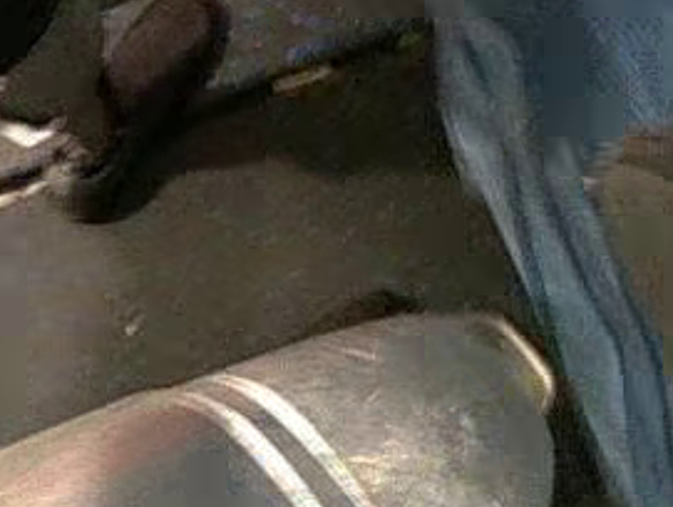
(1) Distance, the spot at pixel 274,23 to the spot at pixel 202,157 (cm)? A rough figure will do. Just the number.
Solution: 11
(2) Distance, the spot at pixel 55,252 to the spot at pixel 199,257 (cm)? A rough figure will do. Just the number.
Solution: 11
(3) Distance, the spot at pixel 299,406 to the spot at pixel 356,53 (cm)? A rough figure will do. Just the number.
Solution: 53
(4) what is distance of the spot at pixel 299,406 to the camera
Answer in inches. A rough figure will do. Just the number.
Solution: 7
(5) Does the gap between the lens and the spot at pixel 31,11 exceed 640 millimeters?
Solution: No
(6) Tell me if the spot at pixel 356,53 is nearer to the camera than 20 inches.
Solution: No
